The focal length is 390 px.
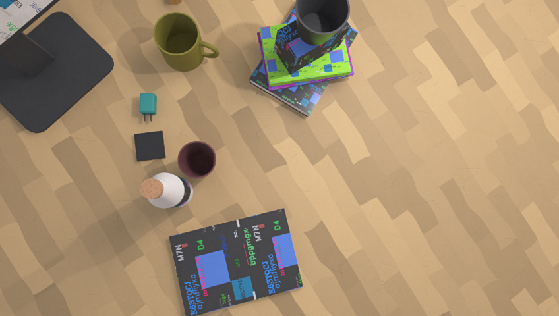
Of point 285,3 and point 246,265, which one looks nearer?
point 246,265

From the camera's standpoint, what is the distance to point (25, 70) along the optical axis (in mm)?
743

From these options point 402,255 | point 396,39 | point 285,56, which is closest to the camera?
point 285,56

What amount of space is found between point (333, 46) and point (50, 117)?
0.583 metres

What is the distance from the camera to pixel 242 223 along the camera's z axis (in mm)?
784

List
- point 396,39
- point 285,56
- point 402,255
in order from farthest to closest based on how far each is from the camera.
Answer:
point 396,39, point 402,255, point 285,56

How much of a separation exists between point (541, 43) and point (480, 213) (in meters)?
0.426

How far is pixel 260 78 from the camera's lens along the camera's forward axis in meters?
0.808

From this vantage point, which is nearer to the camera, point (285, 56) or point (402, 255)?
point (285, 56)

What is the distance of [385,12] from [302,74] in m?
0.265

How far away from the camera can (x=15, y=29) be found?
635 mm

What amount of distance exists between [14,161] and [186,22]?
17.27 inches

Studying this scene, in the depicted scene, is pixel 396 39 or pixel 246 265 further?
pixel 396 39

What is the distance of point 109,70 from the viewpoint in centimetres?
79.6

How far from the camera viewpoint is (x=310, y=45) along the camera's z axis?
697 millimetres

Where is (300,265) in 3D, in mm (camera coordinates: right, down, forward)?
(44, 221, 795)

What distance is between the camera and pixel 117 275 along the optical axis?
76.2cm

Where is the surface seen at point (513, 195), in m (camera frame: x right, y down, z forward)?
(0.515, 0.082, 0.852)

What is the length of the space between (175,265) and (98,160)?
0.865 feet

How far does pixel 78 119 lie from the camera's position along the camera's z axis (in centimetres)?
78.8

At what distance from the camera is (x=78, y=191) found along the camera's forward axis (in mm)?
773

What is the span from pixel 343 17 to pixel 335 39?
0.085 meters

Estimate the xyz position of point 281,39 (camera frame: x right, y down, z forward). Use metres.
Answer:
(0.003, -0.216, 0.704)
